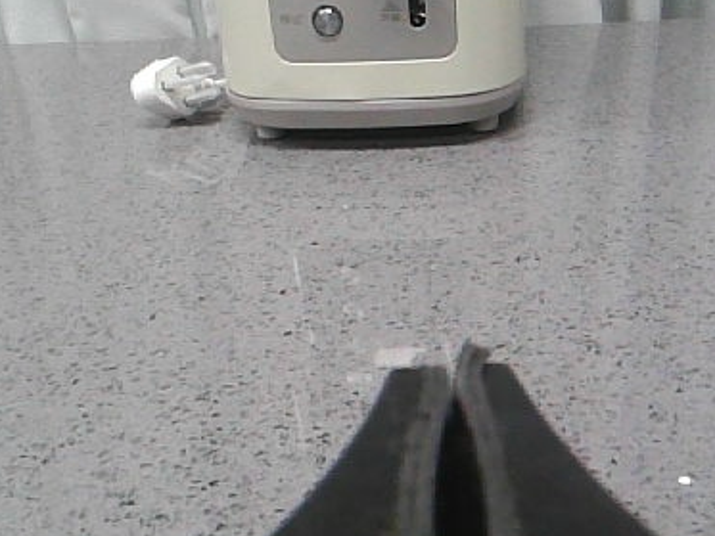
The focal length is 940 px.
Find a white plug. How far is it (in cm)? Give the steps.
Position in the image: (175, 89)
Edge pixels: (171, 119), (182, 57)
Span in the image = sqrt((182 - 171)**2 + (119 - 57)**2) = 63 px
Actual span ~ 3.4 cm
Distance = focal length * actual span / span in the image = 940 * 3.4 / 63 = 50.7 cm
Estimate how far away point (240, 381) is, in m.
0.275
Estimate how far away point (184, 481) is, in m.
0.235
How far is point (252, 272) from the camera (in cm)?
33.8
